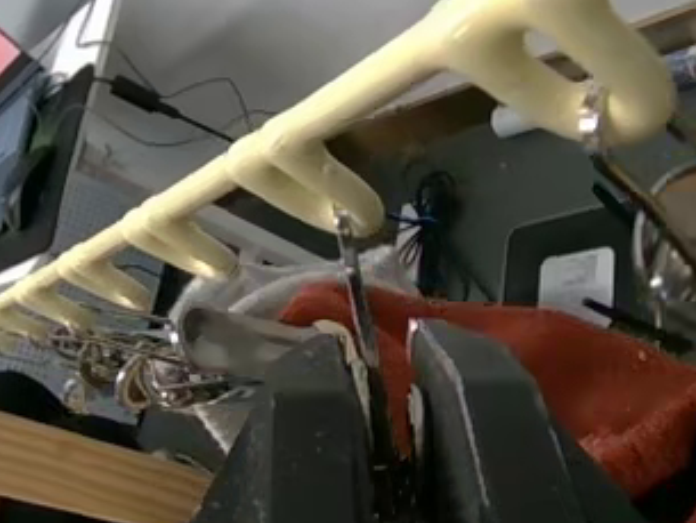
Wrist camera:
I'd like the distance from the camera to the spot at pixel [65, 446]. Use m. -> 0.535
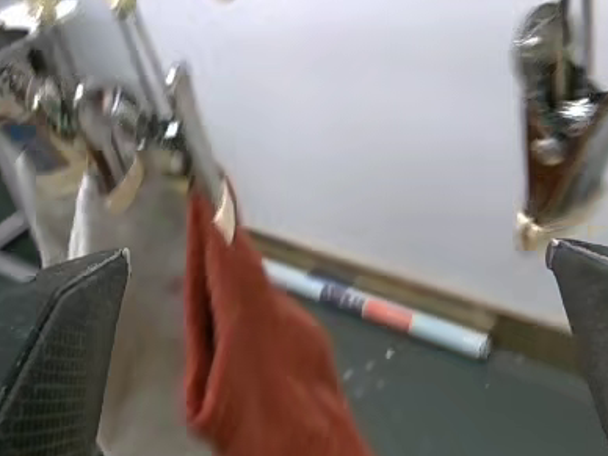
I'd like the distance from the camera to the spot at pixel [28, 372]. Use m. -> 0.068
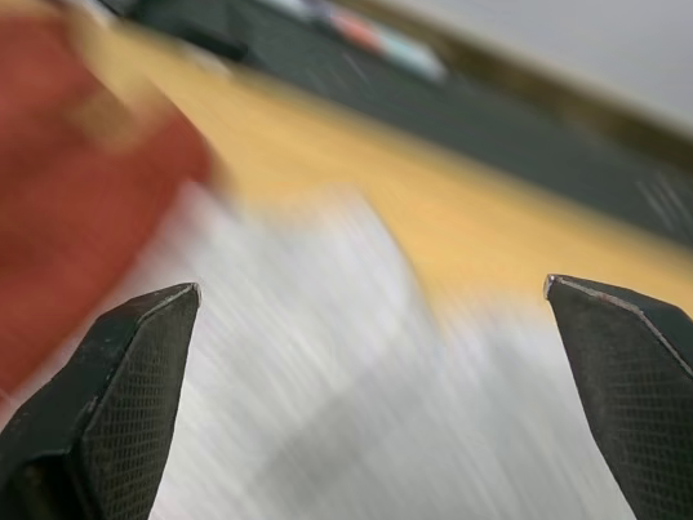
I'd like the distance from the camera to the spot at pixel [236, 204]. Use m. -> 0.207
